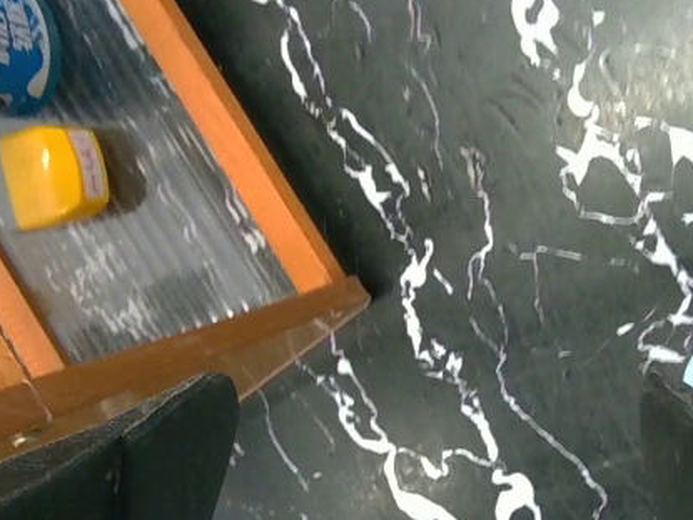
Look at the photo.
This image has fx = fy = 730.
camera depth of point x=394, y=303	30.2 cm
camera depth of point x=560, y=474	27.3 cm
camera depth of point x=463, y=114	27.3 cm
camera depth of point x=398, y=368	30.6 cm
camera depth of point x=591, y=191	25.1 cm
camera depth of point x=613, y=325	25.3 cm
